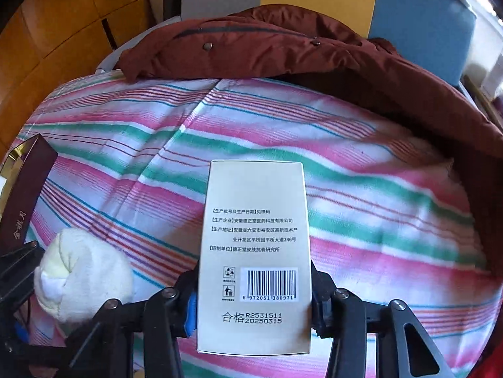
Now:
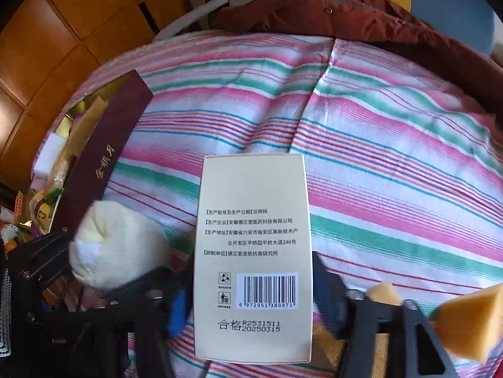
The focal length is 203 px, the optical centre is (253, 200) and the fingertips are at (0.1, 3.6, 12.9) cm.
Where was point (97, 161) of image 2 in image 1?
[14, 225]
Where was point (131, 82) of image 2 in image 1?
[35, 149]
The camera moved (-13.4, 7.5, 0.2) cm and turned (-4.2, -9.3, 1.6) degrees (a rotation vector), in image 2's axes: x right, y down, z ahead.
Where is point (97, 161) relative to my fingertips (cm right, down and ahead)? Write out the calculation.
Match in image 1: (14, 225)
Lens distortion: too large to triangulate
Depth by eye ≈ 17.3 cm
Right of the camera ≈ -17.4 cm
Down from the camera ≈ -4.3 cm
From the fingertips = (right, down, depth) - fingertips = (-17.4, -4.3, 17.3) - (0.1, 3.6, 12.9) = (-17.5, -7.9, 4.4) cm
Between the fingers? no
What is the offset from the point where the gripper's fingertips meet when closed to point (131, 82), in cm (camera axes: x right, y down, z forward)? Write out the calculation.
Match in image 1: (35, 149)
Lens distortion: too large to triangulate
Depth by eye ≈ 19.4 cm
Right of the camera ≈ -16.0 cm
Down from the camera ≈ -15.3 cm
From the fingertips = (right, down, depth) - fingertips = (-16.0, -15.3, 19.4) - (0.1, 3.6, 12.9) = (-16.1, -18.9, 6.5) cm
Between the fingers? no
